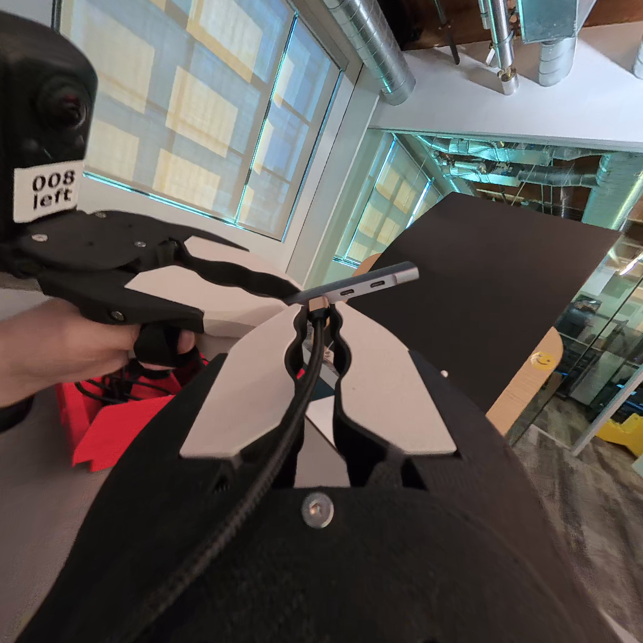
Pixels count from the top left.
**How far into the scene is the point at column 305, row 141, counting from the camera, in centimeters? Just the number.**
323

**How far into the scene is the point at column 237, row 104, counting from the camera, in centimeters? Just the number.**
258

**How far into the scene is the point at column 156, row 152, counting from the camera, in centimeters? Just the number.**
235

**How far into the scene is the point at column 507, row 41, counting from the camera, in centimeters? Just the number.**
190

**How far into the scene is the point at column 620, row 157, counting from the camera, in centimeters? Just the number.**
261

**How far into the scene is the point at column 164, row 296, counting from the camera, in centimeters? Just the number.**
13

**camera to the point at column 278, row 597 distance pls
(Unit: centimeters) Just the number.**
4

